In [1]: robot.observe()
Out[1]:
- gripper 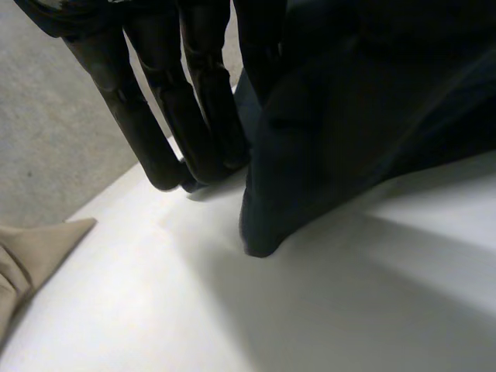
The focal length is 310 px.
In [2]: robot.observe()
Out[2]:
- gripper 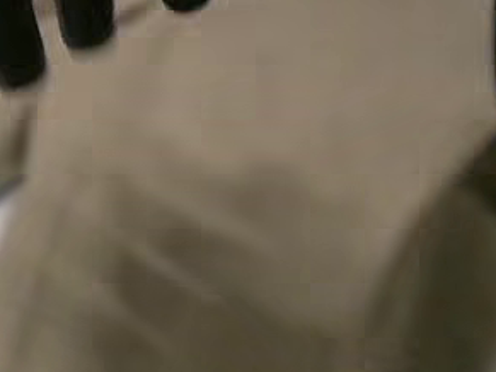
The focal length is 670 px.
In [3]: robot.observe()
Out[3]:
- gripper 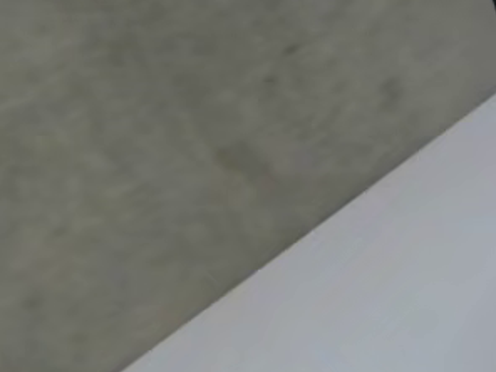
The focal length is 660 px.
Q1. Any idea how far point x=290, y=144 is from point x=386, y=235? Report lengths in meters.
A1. Roughly 0.150 m.

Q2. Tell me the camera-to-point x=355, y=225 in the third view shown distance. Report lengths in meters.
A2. Roughly 0.630 m.

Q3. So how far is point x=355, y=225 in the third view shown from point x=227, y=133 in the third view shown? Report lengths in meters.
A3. Roughly 0.151 m.

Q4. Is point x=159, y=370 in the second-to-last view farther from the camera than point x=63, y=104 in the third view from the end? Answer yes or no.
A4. No.

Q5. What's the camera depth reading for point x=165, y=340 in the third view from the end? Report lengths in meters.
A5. Roughly 0.154 m.

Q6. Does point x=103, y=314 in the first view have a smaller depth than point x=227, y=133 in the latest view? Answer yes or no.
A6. Yes.

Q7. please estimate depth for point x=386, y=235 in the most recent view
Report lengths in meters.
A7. Roughly 0.575 m.

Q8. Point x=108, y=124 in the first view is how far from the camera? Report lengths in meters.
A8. Roughly 0.569 m.

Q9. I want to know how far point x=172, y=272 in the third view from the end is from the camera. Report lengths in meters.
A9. Roughly 0.199 m.

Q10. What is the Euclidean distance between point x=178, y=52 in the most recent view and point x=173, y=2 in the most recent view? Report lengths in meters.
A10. Roughly 0.049 m.

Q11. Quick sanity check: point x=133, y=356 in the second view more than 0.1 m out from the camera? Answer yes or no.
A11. Yes.

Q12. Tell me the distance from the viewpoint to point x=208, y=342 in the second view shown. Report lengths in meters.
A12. Roughly 0.221 m.

